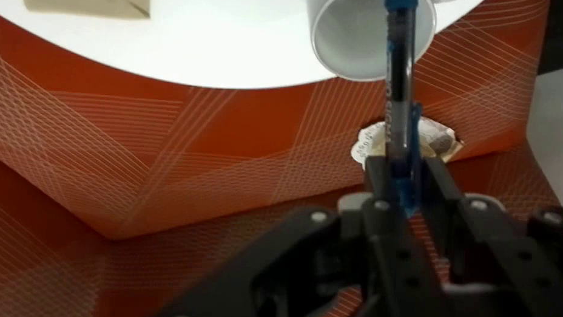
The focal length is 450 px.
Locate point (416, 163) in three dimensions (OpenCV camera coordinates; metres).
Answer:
(0.049, 0.002, 0.157)

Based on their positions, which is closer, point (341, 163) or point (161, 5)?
point (161, 5)

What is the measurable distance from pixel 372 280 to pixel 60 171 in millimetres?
1053

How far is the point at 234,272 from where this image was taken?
101mm

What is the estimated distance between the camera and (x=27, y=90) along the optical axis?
33.02 inches

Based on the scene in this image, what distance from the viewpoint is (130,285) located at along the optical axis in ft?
3.97

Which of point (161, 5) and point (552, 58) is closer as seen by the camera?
point (161, 5)

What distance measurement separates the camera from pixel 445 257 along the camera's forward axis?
133 millimetres

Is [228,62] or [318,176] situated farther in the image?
[318,176]

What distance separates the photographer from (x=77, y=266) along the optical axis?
3.904 feet

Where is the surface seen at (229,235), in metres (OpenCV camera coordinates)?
(-0.137, 0.202, 1.208)

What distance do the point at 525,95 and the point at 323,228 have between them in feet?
3.40

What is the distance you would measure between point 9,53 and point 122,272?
66.2 centimetres

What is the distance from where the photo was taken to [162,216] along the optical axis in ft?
3.99

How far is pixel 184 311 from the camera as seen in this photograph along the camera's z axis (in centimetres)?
9.1

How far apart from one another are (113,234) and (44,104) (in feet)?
1.65

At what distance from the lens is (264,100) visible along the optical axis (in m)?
0.89

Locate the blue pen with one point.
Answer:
(401, 45)
